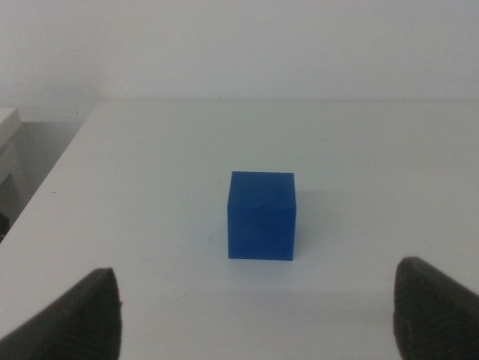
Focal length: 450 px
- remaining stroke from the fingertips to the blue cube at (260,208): 19.4 cm
